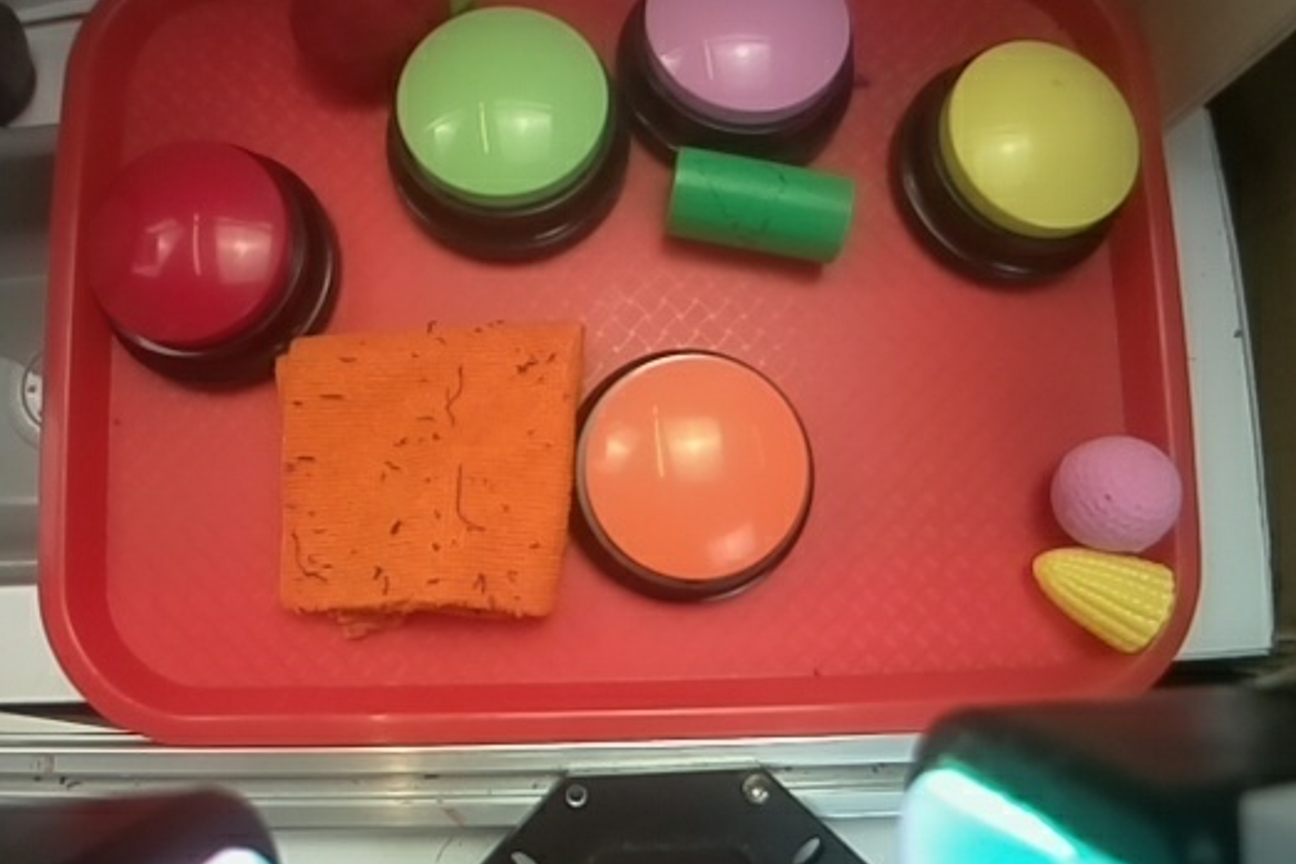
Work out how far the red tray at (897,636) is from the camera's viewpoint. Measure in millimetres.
293
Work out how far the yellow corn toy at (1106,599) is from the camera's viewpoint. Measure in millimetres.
273
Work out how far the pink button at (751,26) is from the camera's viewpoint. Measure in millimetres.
264
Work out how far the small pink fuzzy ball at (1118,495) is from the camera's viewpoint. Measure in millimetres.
265
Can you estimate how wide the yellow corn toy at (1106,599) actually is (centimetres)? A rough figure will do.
3
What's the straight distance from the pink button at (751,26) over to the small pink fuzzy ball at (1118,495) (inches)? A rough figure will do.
8
